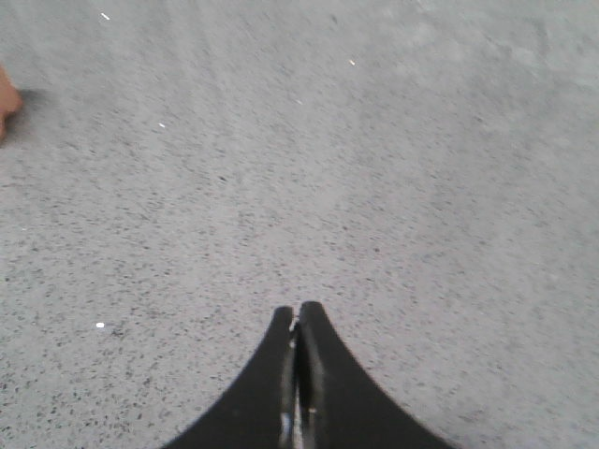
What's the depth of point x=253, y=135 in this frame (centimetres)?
38.5
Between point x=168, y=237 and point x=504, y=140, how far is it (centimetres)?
28.4
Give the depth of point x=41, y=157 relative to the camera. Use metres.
0.357
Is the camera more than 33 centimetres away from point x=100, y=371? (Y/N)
N
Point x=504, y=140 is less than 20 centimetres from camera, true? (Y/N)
N
